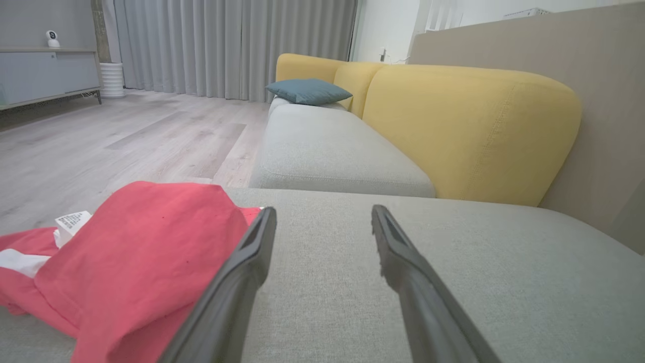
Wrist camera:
### Which is closest to the camera between the garment @ (131, 252) and the surface at (129, 25)? Answer in a sentence.
Between the garment @ (131, 252) and the surface at (129, 25), the one closer to the camera is the garment @ (131, 252).

### What is the depth value of the teal pillow @ (307, 91)? Roughly is fine. Use a full sentence.
The distance from the camera to the teal pillow @ (307, 91) comes out to 169 centimeters.

### Would the surface at (210, 107) be farther from the viewpoint than the surface at (48, 186)?
Yes

### Find the distance between the surface at (591, 128) and the camera. Roughly is fine. Tell me briefly.
The camera depth at the surface at (591, 128) is 65 centimeters.

### Okay, the surface at (172, 142) versus the surface at (478, 146): which one's closer to the camera? Answer in a sentence.
Of the surface at (172, 142) and the surface at (478, 146), nearest the camera position is the surface at (478, 146).

### what is distance of the surface at (581, 262) to the camera
Roughly is fine. Tell me briefly.
The camera depth at the surface at (581, 262) is 40 centimeters.

